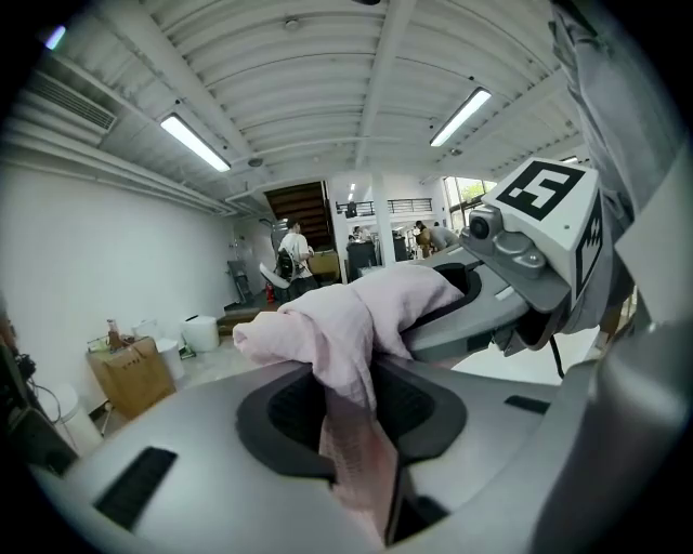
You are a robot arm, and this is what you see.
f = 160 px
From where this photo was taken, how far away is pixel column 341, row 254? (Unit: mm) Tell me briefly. The camera is separated from pixel column 341, row 254 by 3383mm.
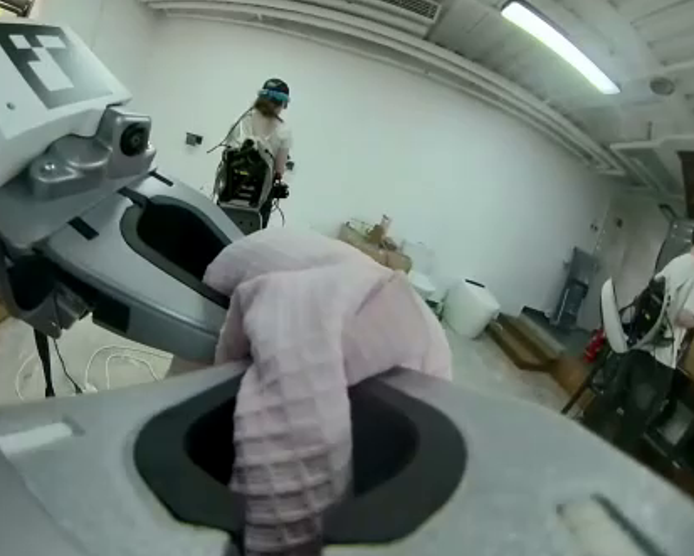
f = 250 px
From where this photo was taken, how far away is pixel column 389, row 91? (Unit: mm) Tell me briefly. The camera is separated from pixel column 389, row 91 by 2245mm.
